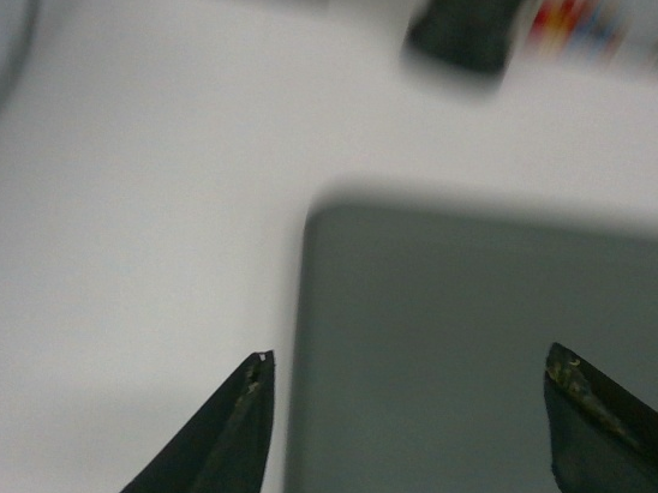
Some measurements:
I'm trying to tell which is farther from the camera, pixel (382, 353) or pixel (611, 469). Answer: Pixel (382, 353)
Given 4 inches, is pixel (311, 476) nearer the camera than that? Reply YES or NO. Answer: NO
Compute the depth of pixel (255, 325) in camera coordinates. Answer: 9.4 inches
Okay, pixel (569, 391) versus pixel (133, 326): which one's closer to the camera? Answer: Pixel (569, 391)
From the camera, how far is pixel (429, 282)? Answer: 10.3 inches
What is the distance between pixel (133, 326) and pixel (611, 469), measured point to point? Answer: 8.2 inches
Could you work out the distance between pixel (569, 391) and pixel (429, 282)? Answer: 7.0 inches
